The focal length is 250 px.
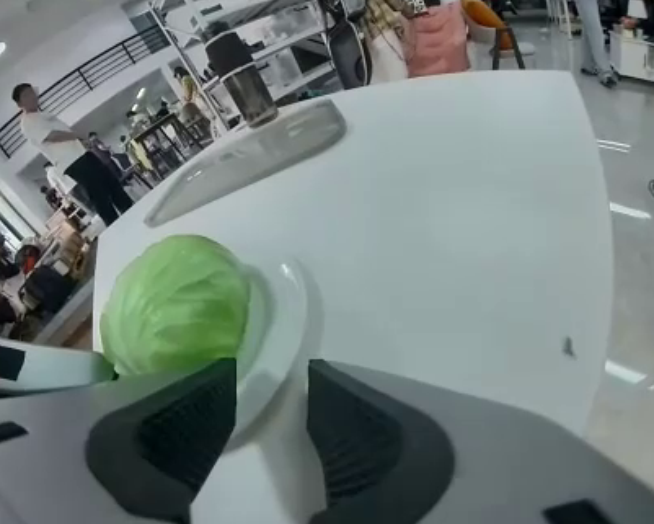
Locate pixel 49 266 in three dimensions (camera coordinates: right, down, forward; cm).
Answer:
(-247.9, 11.6, 137.6)

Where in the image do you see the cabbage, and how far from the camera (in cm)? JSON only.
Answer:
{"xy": [178, 302], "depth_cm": 10.0}

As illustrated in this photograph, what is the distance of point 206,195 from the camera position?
314mm

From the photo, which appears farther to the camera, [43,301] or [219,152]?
[43,301]

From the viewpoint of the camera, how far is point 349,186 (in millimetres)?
212

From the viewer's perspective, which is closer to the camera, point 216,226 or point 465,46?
point 216,226

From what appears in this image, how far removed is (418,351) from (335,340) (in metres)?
0.040

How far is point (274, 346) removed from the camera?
0.406ft

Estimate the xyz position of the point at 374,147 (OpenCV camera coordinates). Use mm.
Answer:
(53, -117, 245)

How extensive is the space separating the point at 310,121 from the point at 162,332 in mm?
389

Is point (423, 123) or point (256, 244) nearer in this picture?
point (256, 244)

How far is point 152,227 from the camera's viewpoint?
335 millimetres

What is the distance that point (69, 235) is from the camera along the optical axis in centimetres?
196.7

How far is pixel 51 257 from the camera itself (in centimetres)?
147.2

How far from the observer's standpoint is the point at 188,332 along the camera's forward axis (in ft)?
0.328

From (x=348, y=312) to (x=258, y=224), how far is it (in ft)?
0.434

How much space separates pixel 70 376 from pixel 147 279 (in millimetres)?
79

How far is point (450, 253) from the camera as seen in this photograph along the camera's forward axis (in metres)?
0.135
